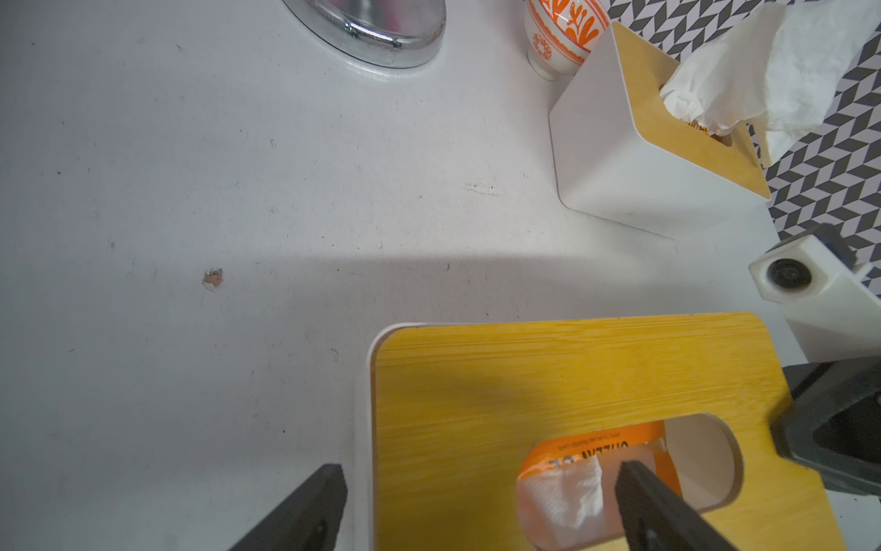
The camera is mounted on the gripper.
### find the forward offset of the wooden lid @ x=548, y=382 from the fingertips along the gripper's pointing direction
Tell me briefly.
About 4.1 cm, forward only.

### Looking at the image, is the wooden lid @ x=548, y=382 situated on the gripper's left or right? Tell me briefly.
Confirmed: right.

